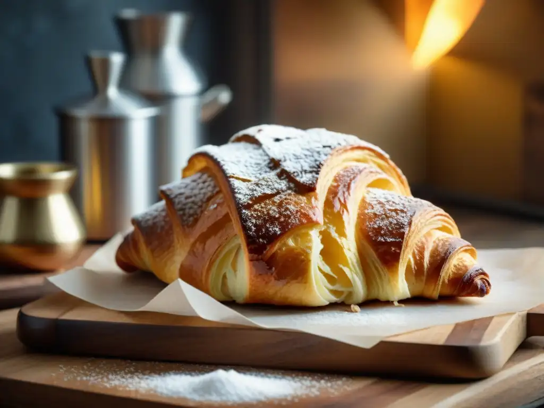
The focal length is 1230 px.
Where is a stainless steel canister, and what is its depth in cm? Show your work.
Location: (109, 149)
Edges: (104, 52), (114, 234)
Apparent size = √((114 − 104)² + (234 − 52)²) = 182 px
Real size ≈ 12.1 cm
Distance from the camera = focal length × real size ÷ apparent size = 1230 × 12.1 ÷ 182 = 81.8 cm
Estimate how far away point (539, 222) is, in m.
0.88
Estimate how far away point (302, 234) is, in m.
0.63
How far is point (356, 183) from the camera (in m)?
0.65
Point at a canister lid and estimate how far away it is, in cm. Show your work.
Location: (109, 92)
Edges: (87, 63), (150, 116)
Apparent size = √((150 − 87)² + (116 − 63)²) = 82 px
Real size ≈ 5.4 cm
Distance from the camera = focal length × real size ÷ apparent size = 1230 × 5.4 ÷ 82 = 81.0 cm
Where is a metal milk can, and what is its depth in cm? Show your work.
Location: (169, 84)
Edges: (148, 14), (180, 176)
Apparent size = √((180 − 148)² + (176 − 14)²) = 165 px
Real size ≈ 11.7 cm
Distance from the camera = focal length × real size ÷ apparent size = 1230 × 11.7 ÷ 165 = 87.2 cm
